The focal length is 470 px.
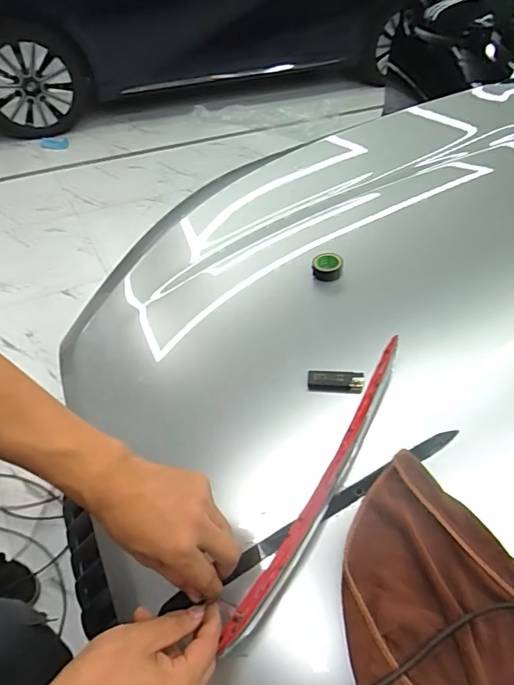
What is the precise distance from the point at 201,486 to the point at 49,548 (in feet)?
3.865

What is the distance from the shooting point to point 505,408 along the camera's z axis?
5.807 feet

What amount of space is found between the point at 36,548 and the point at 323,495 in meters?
1.185

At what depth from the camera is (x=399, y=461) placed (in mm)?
497

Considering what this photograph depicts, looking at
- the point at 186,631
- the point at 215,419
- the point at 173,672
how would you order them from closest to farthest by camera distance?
the point at 173,672
the point at 186,631
the point at 215,419

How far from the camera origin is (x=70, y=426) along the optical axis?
0.398 metres

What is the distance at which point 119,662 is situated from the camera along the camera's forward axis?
0.358 metres

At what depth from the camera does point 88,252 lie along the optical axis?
2.314 meters

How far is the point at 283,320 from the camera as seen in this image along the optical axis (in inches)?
79.51

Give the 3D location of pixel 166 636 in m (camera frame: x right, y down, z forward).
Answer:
(-0.076, 0.246, 0.394)

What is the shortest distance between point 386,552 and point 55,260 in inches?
86.76

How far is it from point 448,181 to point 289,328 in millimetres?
867

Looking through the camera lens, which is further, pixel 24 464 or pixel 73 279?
pixel 73 279

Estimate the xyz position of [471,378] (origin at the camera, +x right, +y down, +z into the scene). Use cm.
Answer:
(83.5, 14.0, 184.4)

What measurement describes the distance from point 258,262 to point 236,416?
753 millimetres

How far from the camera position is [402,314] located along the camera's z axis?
6.776ft

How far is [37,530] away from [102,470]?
1.211m

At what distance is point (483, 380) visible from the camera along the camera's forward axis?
6.022 feet

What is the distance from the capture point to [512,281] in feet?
6.738

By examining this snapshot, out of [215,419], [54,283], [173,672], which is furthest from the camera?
[54,283]

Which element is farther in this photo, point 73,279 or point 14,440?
point 73,279

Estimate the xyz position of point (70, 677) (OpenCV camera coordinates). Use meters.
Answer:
(-0.137, 0.247, 0.349)

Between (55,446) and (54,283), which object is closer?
(55,446)
